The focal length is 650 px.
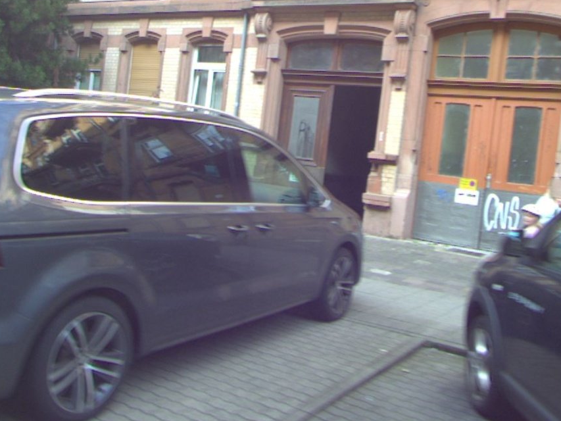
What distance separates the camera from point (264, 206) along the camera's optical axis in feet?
15.5

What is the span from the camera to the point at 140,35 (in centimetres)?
1539

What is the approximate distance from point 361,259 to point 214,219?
240 centimetres

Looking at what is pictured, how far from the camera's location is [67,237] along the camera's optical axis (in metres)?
3.23

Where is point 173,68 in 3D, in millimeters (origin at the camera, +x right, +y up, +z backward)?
(-2443, 3144, -14780)

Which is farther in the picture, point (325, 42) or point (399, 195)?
point (325, 42)

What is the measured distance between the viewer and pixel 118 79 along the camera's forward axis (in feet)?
51.5

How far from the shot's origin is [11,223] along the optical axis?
9.72 ft

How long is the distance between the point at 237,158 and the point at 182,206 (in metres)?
0.81

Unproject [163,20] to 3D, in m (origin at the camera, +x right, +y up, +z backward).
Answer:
(-2.74, 4.28, -14.99)

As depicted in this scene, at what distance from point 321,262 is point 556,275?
2.34 metres

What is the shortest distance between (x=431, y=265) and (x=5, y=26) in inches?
397

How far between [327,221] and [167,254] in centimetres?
196

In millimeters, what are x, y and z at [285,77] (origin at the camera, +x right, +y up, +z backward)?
(115, 2660, -13360)

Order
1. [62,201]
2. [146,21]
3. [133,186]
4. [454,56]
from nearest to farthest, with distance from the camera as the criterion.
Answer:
1. [62,201]
2. [133,186]
3. [454,56]
4. [146,21]

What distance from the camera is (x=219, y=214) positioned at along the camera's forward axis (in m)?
4.19

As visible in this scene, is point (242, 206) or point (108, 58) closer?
point (242, 206)

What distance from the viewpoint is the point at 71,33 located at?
1553cm

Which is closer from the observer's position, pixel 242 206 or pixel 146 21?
pixel 242 206

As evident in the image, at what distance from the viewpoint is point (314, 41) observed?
1317 cm

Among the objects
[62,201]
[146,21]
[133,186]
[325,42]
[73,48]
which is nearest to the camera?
[62,201]

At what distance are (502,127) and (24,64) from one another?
9930 millimetres

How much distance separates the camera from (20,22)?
13407mm
